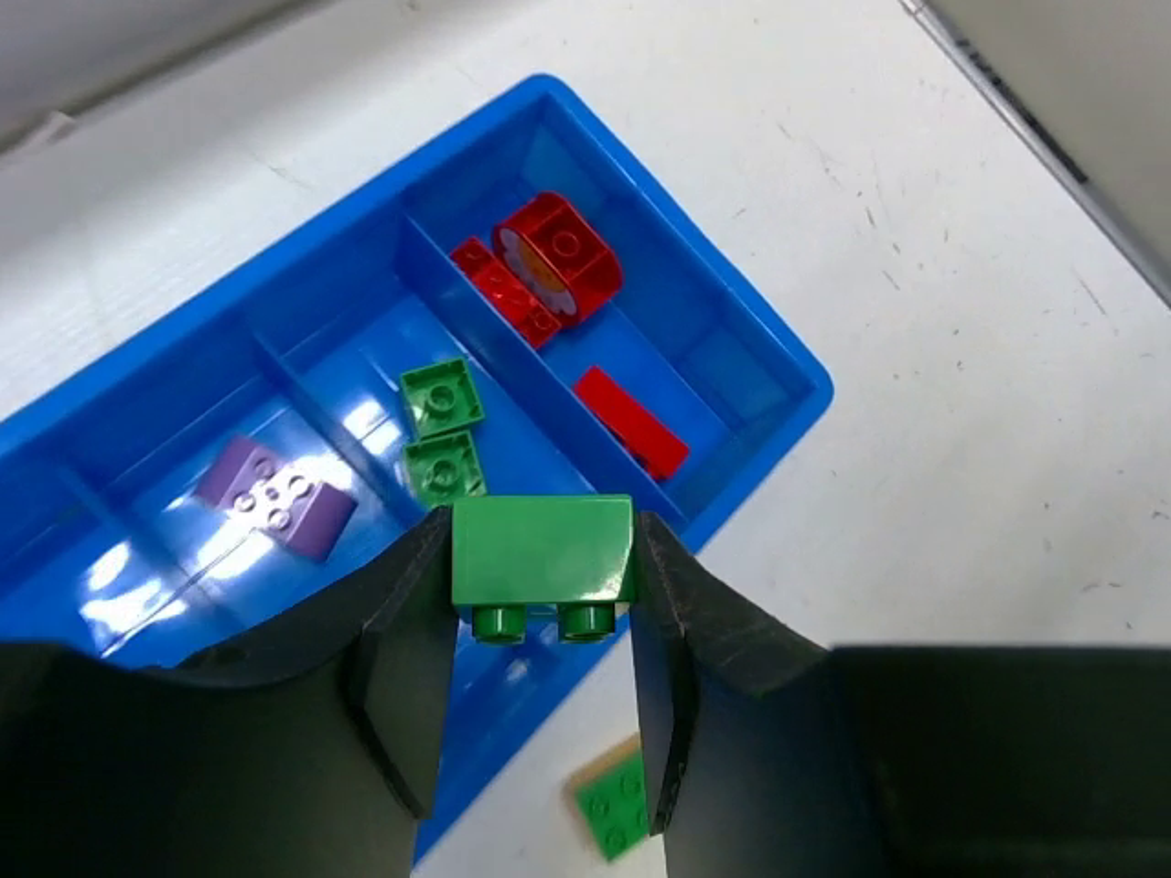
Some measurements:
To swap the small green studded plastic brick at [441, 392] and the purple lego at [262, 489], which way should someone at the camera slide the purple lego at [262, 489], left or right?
right
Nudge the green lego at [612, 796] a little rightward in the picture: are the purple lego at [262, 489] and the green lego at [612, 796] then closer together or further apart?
further apart
